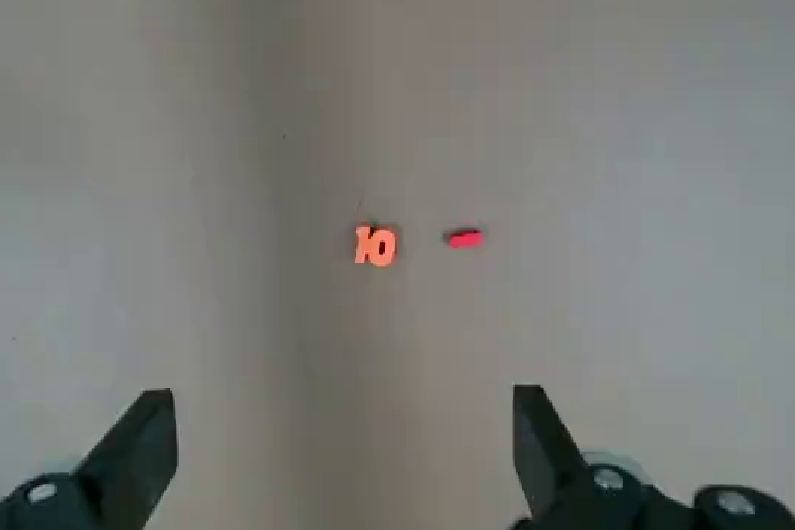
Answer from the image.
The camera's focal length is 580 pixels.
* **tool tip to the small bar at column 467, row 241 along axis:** 41.9cm.
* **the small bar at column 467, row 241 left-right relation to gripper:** Right.
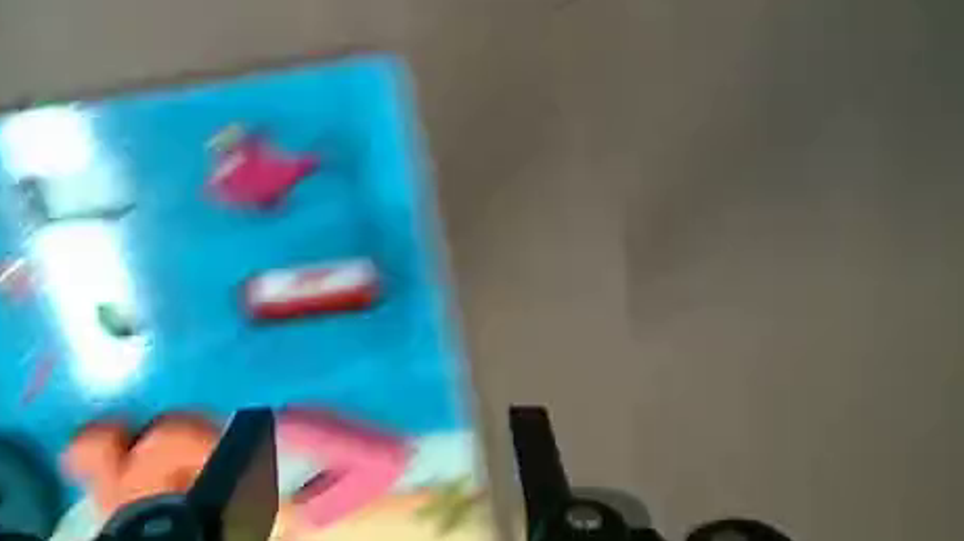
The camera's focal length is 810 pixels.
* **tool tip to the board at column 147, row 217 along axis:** 3.6cm.
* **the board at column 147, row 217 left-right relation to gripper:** Left.
